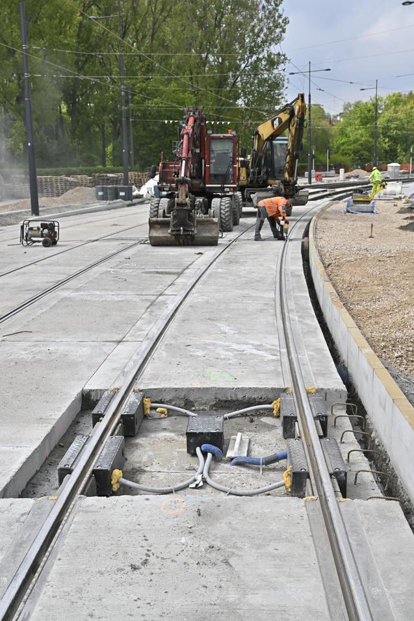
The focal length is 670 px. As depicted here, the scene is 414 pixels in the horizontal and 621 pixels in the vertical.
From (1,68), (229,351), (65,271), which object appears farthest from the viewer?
(1,68)

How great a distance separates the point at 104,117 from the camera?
68897 mm

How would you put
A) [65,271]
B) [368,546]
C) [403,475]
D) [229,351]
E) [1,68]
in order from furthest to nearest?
1. [1,68]
2. [65,271]
3. [229,351]
4. [403,475]
5. [368,546]

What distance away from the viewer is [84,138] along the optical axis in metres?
71.4

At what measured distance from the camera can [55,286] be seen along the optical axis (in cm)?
1253

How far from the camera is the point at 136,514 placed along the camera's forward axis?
4.54m

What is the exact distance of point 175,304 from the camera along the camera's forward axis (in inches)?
421

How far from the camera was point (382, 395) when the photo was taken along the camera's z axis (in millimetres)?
5833

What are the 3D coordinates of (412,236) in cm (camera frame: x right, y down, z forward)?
(637, -231, 2083)

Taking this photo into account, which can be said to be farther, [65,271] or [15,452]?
[65,271]

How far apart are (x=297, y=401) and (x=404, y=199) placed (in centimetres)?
3334

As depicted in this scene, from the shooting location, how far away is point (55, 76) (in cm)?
5776

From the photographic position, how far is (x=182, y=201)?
60.1 ft

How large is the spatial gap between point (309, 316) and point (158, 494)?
18.0ft

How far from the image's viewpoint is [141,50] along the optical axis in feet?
218

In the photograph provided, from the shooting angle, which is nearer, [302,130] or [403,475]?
[403,475]

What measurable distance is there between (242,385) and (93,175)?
55.6 metres

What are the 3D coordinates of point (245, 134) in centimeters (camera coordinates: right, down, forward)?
(371, -1678, 6375)

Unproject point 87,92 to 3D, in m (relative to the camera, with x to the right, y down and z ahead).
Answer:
(-11.73, -21.39, 65.70)

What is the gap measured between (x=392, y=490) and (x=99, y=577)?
2504mm

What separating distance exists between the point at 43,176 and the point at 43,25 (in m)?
12.4

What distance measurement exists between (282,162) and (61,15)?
37218 mm

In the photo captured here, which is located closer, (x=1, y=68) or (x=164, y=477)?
(x=164, y=477)
